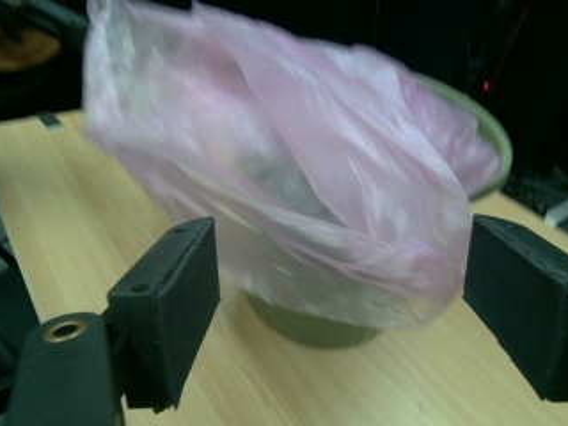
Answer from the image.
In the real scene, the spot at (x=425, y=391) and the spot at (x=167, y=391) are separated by 319 millimeters, point to point.
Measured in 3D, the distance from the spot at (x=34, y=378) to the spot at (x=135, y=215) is 423 millimeters.
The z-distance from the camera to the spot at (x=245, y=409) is 304 millimeters.
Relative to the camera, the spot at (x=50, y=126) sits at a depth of 580 millimeters.
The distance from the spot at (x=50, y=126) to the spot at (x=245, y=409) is 497 millimeters.
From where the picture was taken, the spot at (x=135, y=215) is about 455 millimeters away.
